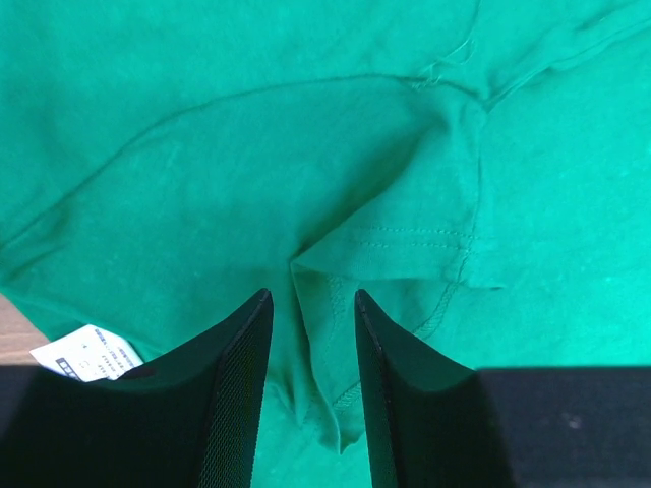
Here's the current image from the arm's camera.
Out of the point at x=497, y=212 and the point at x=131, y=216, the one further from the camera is the point at x=497, y=212.
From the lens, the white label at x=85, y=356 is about 16 centimeters away.
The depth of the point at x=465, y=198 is 16 centimeters.
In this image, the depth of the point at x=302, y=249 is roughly 17 centimeters.
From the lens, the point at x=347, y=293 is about 17 centimeters away.
